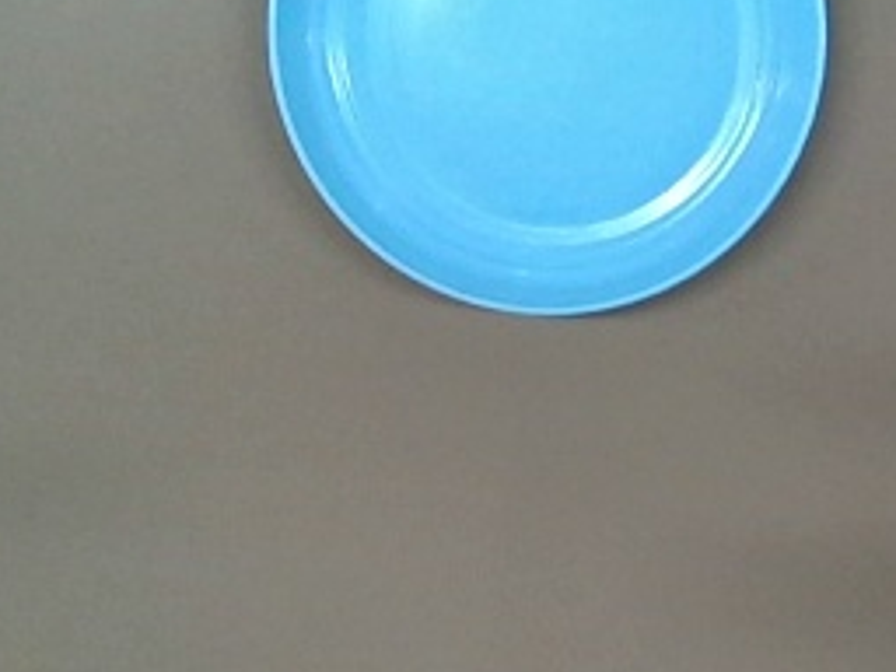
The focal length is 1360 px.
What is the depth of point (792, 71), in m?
0.49
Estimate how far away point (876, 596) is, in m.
0.55
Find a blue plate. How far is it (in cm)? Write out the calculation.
Location: (547, 29)
Opposite edges: (267, 33), (827, 33)
Apparent span = 827 − 267 = 560 px
Actual span ≈ 20.1 cm
Depth = focal length × actual span / apparent span = 1360 × 20.1 / 560 = 48.8 cm
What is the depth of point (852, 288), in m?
0.52
